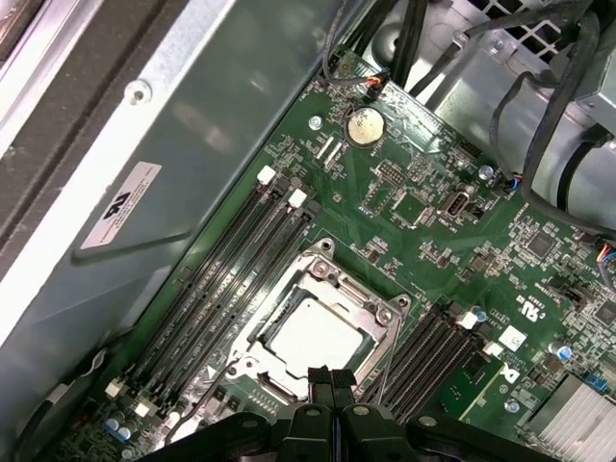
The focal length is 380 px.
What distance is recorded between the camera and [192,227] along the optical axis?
0.208 metres

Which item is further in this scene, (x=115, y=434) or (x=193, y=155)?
(x=115, y=434)

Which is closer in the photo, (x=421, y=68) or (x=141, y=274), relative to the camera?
(x=141, y=274)

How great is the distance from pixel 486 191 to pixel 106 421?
0.853ft

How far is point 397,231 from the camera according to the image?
8.65 inches

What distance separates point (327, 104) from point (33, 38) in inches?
7.03

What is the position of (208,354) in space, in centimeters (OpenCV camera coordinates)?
(-5.9, 7.0, 22.4)

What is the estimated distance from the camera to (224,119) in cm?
14.0

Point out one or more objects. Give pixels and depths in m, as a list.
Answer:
- green motherboard [433,221]: 0.219 m
- cpu cover [339,294]: 0.216 m

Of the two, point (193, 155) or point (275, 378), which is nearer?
point (193, 155)

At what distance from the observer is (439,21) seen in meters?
0.226

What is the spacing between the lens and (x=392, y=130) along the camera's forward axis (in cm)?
21.5

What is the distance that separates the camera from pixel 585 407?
0.715 feet

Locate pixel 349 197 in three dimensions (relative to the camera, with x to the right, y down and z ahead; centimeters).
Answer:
(2.4, -2.2, 21.8)

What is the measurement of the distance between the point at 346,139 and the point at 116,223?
138mm

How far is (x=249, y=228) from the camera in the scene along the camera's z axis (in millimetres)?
217

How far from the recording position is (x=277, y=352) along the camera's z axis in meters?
0.220
